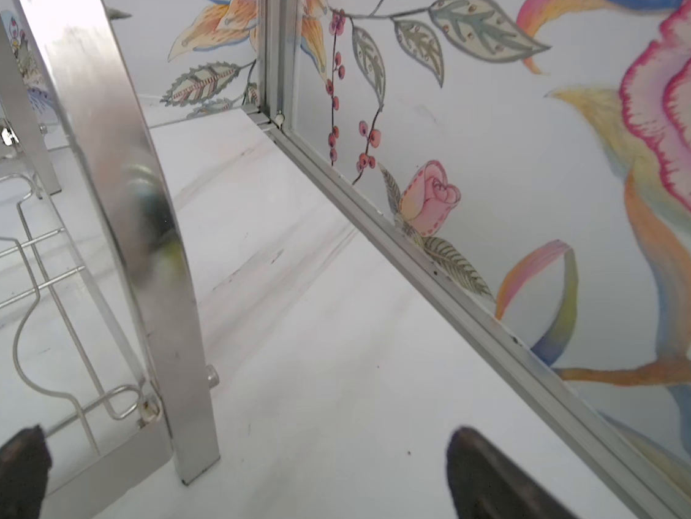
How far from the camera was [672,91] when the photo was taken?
0.23m

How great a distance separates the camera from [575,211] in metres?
0.28

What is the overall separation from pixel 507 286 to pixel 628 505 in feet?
0.45

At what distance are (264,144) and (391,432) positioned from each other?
281 millimetres

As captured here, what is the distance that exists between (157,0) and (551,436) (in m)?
0.47

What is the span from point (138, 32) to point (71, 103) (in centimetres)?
39.4

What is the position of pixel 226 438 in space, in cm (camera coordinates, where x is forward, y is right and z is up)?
(20.8, -6.1, -8.4)

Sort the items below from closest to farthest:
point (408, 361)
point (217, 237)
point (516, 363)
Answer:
point (408, 361) < point (217, 237) < point (516, 363)

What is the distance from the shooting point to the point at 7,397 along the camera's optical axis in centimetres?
19.2

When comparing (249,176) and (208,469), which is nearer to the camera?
(208,469)

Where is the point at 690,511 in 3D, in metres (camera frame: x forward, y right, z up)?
(0.281, 0.172, -0.121)

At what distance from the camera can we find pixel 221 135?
16.16 inches

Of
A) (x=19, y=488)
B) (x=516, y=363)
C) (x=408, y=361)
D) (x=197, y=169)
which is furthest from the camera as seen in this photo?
(x=197, y=169)

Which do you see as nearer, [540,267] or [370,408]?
[370,408]

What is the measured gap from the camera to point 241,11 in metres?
0.44

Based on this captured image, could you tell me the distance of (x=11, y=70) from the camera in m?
0.25

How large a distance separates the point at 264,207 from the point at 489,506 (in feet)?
0.90

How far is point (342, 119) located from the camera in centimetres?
43.7

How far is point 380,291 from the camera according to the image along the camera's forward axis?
292 millimetres

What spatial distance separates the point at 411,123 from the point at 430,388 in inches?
8.06

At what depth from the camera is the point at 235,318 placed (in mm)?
257

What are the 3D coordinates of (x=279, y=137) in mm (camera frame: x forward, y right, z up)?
(463, -78, 133)
